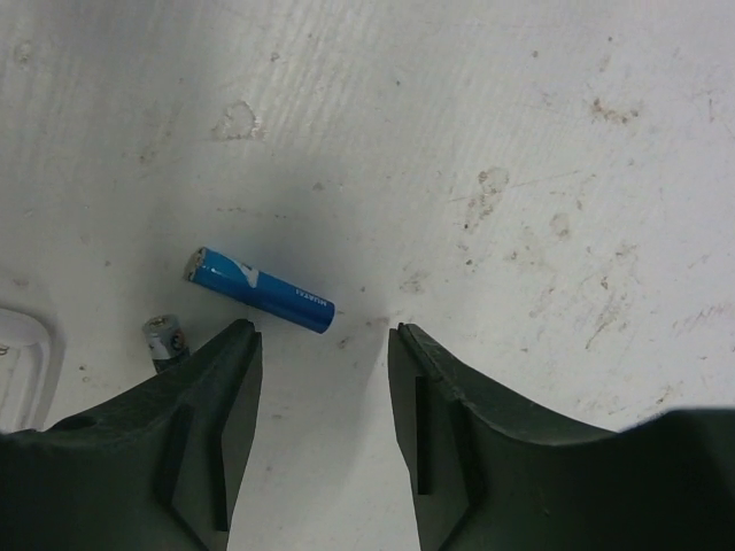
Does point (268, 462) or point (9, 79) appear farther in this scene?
point (268, 462)

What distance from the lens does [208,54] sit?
123mm

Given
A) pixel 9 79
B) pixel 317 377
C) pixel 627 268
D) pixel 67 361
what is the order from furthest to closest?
1. pixel 627 268
2. pixel 317 377
3. pixel 67 361
4. pixel 9 79

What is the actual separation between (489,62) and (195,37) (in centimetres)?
8.3

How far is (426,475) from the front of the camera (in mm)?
95

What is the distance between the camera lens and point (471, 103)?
0.150 metres

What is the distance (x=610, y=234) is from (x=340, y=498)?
0.446 ft

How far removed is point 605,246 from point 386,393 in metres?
0.095

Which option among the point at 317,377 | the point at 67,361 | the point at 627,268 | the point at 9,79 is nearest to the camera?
the point at 9,79

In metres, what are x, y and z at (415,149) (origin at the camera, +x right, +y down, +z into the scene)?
(0.014, -0.037, 0.149)

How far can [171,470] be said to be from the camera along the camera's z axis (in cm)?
6.6

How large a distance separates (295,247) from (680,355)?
0.171 metres

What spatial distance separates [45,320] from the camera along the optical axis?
0.426 ft

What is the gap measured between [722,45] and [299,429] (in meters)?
0.192

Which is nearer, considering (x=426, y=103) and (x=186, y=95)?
(x=186, y=95)

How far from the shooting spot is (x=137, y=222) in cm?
13.0

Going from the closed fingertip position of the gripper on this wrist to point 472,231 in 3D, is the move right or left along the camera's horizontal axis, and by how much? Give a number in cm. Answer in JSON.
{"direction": "right", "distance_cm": 4.7}

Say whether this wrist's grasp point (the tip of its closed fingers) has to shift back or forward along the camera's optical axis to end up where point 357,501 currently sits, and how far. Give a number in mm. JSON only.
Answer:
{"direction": "forward", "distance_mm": 36}

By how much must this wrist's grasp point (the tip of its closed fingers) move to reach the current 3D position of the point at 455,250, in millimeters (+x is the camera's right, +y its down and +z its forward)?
(41, -26, 16)

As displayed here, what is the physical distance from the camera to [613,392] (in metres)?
0.209

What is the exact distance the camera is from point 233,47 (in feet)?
0.409

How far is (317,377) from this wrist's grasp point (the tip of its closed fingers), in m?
0.021

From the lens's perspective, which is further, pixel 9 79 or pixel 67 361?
pixel 67 361

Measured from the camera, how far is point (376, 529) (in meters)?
0.192

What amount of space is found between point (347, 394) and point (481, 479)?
0.106 meters

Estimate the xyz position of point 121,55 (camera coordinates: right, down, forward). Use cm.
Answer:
(-6.0, -5.4, 11.7)

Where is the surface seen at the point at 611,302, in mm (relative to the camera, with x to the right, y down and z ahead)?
(92, 10, 193)
